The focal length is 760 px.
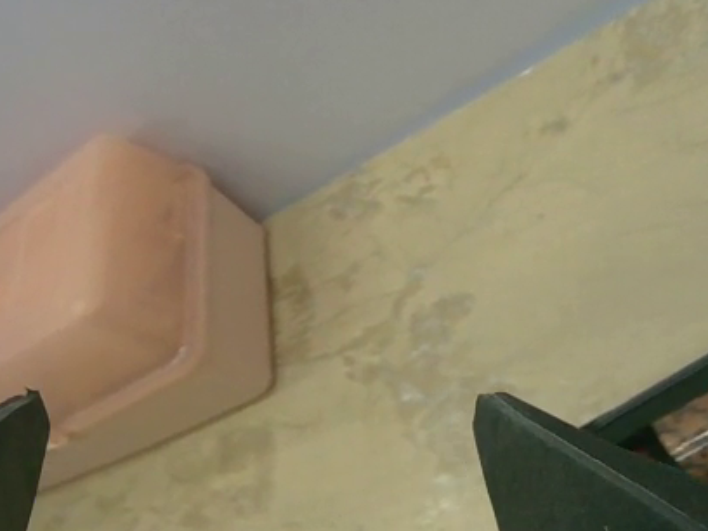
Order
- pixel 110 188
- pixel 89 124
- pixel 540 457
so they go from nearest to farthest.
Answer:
pixel 540 457 < pixel 110 188 < pixel 89 124

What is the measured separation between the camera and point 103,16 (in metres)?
0.564

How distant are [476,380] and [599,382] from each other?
0.089 m

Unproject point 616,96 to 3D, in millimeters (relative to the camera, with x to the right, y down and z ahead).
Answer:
(196, -128, 584)

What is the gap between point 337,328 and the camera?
2.192 feet

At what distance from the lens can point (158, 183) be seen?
25.55 inches

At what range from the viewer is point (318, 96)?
0.656m

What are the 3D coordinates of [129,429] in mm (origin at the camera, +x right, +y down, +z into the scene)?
(-211, 153, 693)

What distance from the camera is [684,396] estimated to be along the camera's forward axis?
0.424m

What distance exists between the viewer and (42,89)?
61.5 cm

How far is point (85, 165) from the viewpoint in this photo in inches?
24.64

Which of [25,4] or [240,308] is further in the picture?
[240,308]

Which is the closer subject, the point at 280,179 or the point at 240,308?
the point at 240,308

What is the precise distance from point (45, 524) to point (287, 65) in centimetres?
57.4

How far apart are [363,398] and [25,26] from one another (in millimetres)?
403

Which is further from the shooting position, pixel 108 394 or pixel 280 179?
pixel 280 179

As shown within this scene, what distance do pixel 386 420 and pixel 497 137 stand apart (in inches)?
9.81

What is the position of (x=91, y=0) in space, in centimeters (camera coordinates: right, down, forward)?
(-20.3, -20.4, 55.2)

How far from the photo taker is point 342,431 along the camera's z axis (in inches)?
24.48

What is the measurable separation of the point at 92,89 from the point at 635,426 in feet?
1.588

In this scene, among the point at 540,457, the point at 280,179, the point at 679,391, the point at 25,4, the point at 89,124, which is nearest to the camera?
the point at 540,457

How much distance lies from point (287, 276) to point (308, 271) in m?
0.027

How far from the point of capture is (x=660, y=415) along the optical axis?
0.429 metres
